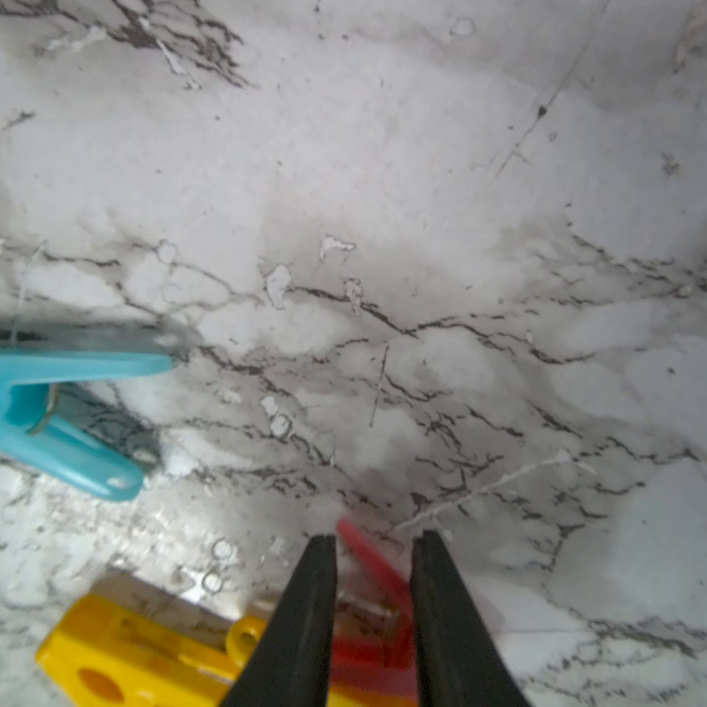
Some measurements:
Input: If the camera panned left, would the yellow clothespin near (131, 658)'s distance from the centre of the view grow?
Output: no
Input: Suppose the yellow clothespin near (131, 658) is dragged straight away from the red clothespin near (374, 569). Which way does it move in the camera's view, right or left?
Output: left
